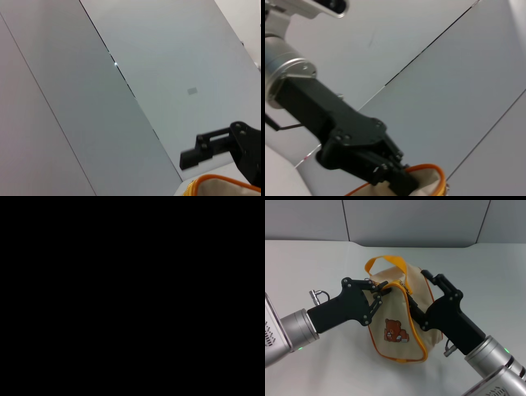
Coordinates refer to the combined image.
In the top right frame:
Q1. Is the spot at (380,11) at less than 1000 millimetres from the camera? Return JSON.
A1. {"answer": true}

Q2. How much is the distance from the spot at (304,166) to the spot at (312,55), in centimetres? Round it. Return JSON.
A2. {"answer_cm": 37}

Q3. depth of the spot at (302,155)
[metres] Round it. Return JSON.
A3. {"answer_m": 0.82}

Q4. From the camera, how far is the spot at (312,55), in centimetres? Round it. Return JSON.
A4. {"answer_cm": 70}

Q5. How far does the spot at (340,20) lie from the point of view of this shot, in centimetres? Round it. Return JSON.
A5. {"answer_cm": 70}

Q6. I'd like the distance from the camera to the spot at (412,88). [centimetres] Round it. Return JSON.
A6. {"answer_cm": 87}

